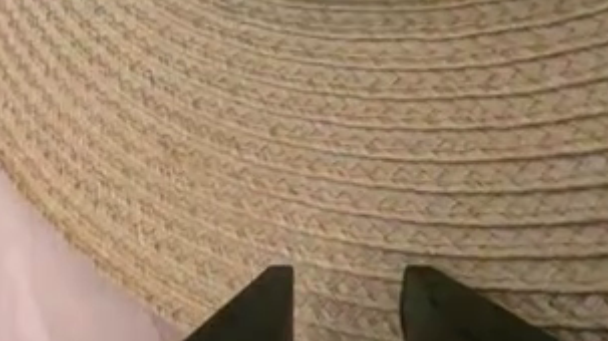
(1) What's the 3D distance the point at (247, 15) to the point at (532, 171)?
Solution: about 0.055 m
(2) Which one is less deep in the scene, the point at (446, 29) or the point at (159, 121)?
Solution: the point at (446, 29)
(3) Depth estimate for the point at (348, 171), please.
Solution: about 0.106 m
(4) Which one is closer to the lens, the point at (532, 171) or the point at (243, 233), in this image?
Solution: the point at (532, 171)
